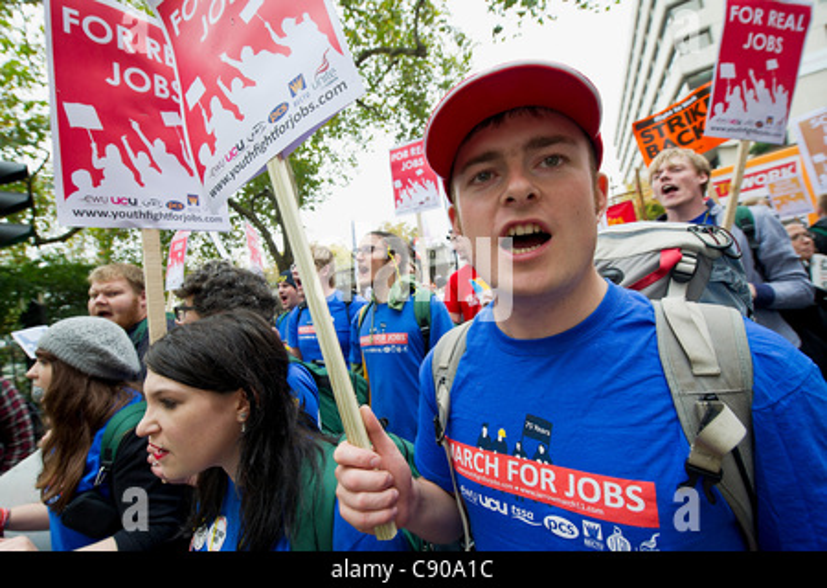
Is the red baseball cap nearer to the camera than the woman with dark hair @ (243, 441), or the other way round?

the red baseball cap

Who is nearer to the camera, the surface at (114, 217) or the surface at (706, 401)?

the surface at (706, 401)

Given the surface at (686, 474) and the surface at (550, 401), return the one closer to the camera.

the surface at (686, 474)

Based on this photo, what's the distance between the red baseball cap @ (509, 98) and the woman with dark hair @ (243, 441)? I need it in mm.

642 mm

